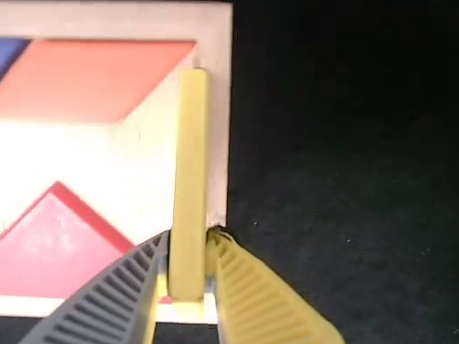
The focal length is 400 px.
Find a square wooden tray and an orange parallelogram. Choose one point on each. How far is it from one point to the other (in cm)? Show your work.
Square wooden tray: at (217, 27), depth ≈ 12.8 cm
Orange parallelogram: at (84, 80), depth ≈ 13.9 cm
Difference across the image ≈ 4.8 cm
Depth difference = 13.9 − 12.8 = 1.1 cm
Distance = √(difference across the image² + depth difference²) = √(4.8² + 1.1²) = 4.9 cm
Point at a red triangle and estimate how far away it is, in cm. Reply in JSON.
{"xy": [49, 244], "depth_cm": 16.6}
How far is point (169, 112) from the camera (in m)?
0.142
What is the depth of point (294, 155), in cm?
14.5
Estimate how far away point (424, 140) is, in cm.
13.9
